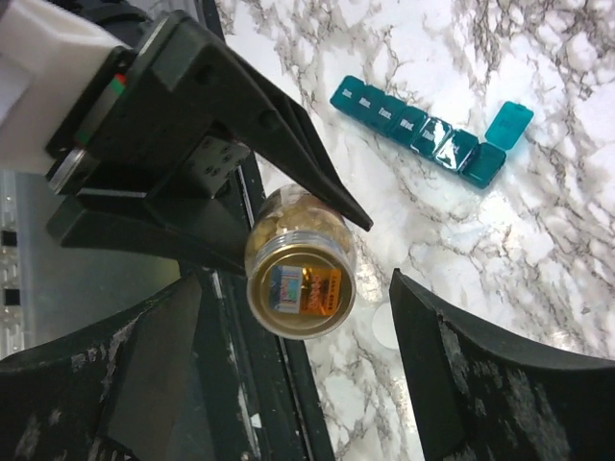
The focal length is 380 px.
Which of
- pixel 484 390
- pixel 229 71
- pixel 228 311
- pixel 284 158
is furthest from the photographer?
pixel 228 311

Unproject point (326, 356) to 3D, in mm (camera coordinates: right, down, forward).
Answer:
(18, 139, 422)

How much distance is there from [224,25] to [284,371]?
505 millimetres

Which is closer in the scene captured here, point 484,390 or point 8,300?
point 484,390

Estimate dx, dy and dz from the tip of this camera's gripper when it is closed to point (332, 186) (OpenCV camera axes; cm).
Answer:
(1.7, -4.1, 2.9)

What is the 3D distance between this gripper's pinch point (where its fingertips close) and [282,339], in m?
0.325

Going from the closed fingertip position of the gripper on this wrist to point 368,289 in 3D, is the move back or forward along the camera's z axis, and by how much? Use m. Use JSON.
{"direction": "forward", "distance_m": 0.264}

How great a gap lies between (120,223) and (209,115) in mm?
59

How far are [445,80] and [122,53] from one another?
368 millimetres

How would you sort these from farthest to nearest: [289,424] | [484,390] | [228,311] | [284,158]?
1. [228,311]
2. [289,424]
3. [284,158]
4. [484,390]

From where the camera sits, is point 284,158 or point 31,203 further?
point 31,203

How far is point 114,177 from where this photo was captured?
0.156m

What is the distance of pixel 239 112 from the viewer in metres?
0.143

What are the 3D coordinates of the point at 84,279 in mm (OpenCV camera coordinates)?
(-375, 77, 620)

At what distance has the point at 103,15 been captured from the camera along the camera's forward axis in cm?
16.2

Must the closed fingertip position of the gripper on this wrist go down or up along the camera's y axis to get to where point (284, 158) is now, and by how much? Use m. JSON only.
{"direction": "up", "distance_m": 0.051}

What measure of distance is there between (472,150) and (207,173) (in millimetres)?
273

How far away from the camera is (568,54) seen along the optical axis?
362mm

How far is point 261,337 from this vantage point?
46.3 cm

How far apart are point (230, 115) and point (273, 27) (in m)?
0.457

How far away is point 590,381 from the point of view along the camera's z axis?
1.75 inches

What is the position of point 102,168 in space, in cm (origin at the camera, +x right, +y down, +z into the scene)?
(-8.2, -2.5, 14.8)

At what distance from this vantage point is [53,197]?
688mm

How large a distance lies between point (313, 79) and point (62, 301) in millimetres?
551

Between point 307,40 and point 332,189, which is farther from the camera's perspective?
point 307,40

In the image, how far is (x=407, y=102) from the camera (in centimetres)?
42.4

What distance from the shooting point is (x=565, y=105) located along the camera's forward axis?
1.170 feet
